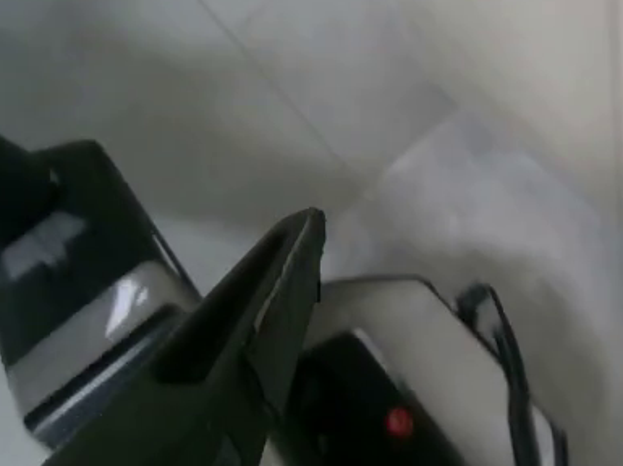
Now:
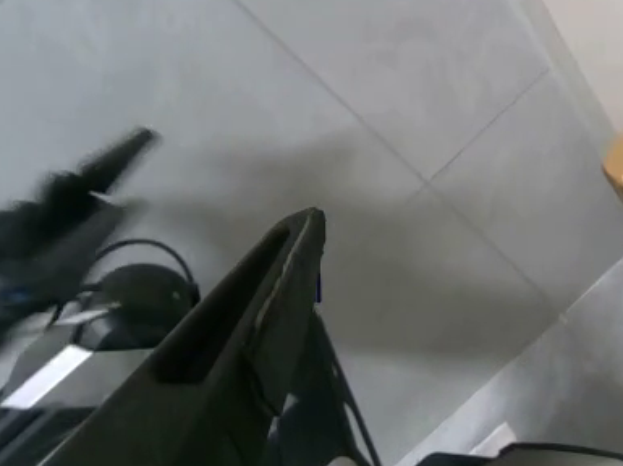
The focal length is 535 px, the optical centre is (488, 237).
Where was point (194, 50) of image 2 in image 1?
out of view
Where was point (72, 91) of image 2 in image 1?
out of view
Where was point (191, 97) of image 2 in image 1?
out of view
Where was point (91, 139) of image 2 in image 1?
out of view
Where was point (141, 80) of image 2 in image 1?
out of view
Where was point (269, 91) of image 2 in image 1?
out of view
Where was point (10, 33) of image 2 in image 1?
out of view
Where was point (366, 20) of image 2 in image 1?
out of view
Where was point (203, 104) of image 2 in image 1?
out of view
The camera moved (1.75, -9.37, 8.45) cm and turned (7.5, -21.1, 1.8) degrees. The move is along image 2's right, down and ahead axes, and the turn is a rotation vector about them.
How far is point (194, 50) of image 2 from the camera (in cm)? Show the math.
In image 1: out of view, so can't triangulate
Depth ≈ 60.8 cm
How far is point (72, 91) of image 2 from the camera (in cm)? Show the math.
In image 1: out of view, so can't triangulate
Depth ≈ 58.7 cm
